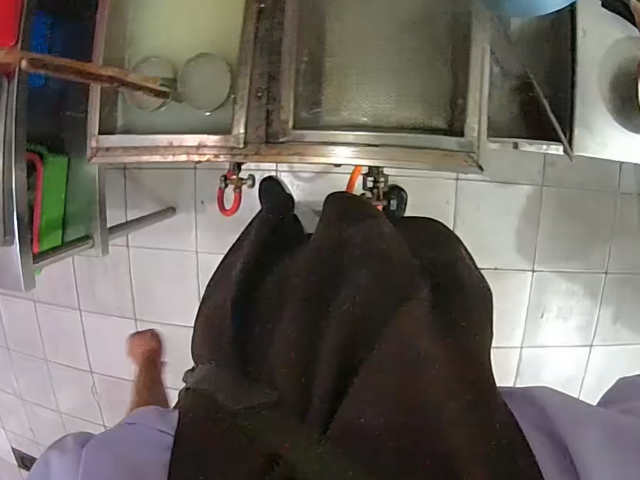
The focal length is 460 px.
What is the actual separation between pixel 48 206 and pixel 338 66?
73.3cm

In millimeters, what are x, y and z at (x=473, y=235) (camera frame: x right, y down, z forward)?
(496, -13, 1413)

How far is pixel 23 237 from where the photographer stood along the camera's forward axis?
762 mm

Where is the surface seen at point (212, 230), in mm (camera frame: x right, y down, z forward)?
(-390, -32, 1612)

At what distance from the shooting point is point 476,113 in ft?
2.004

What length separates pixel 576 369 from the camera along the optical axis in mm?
1478

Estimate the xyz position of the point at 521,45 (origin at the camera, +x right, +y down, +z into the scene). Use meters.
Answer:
(0.328, -0.327, 0.654)

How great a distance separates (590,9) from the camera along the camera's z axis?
0.536 meters

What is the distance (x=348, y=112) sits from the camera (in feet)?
2.449

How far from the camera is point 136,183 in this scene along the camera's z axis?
1.535 metres

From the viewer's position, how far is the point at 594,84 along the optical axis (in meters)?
0.569

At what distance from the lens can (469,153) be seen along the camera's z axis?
2.069 feet

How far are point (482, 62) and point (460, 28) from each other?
114mm

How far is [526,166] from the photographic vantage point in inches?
52.89
